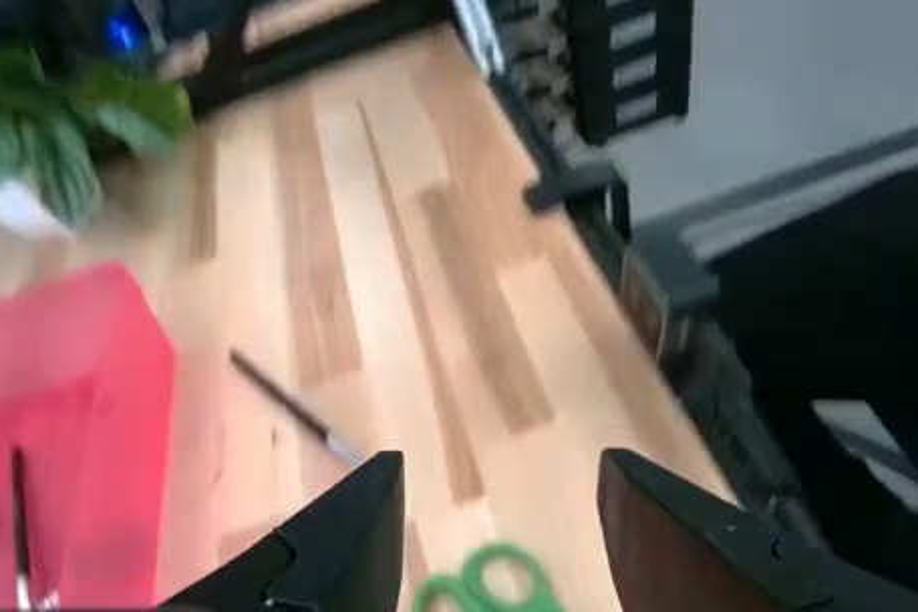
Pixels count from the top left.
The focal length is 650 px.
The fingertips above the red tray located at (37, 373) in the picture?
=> No.
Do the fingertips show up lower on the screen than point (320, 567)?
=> No.
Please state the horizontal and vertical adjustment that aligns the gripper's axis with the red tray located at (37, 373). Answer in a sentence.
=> To center the red tray located at (37, 373) on the tool axis, the gripper moves 11.1 inches left and 3.6 inches down.
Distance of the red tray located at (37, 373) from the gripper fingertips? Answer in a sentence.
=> Right now, the red tray is 16.6 inches from the gripper tips.
